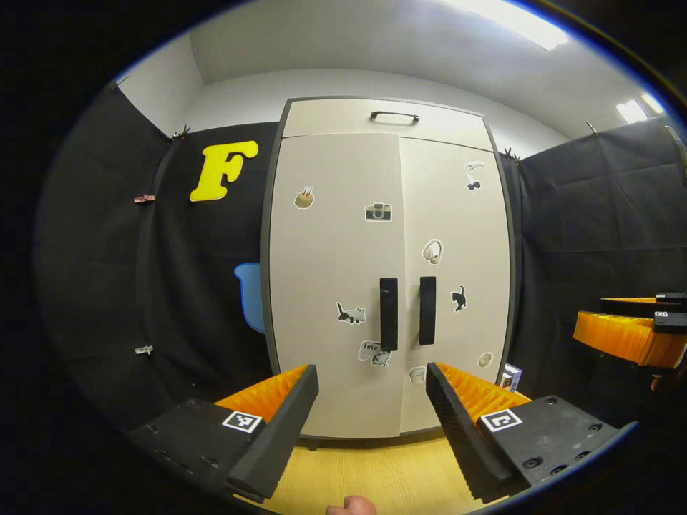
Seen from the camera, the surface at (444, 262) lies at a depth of 15 in.
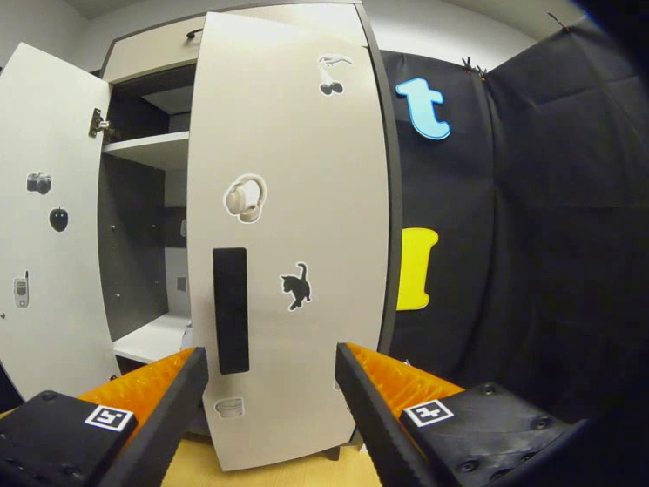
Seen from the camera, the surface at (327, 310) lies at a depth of 15 in.
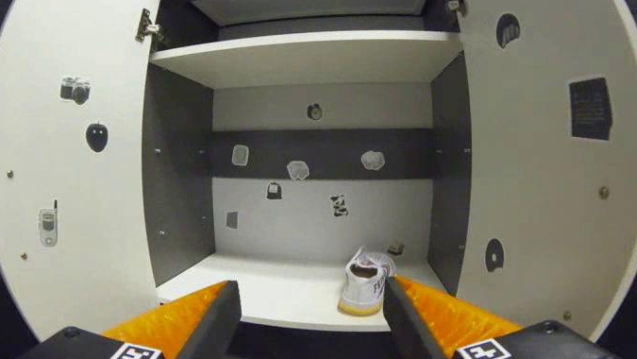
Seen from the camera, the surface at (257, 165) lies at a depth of 27 in.
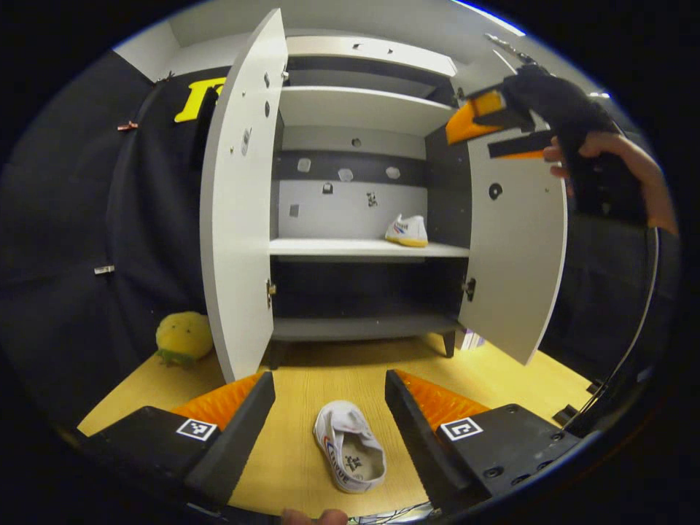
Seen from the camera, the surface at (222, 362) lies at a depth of 9 in.
